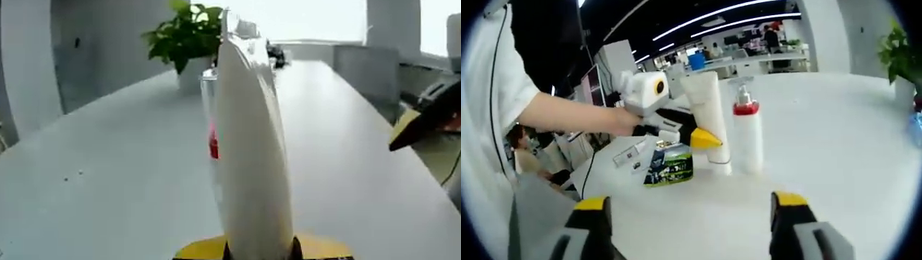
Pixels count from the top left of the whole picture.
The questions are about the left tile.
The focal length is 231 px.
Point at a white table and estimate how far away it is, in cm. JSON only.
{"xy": [80, 219], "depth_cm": 22.8}
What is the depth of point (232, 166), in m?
0.077
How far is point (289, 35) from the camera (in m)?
2.020
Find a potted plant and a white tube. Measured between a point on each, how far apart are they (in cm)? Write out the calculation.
Potted plant: pixel (185, 36), depth ≈ 75.5 cm
White tube: pixel (252, 188), depth ≈ 7.8 cm
Gap across the image ≈ 46.3 cm
Depth gap = 75.5 - 7.8 = 67.7 cm
Distance = sqrt(gap across the image^2 + depth gap^2) = sqrt(46.3^2 + 67.7^2) = 82.0 cm
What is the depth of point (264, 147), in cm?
7.5
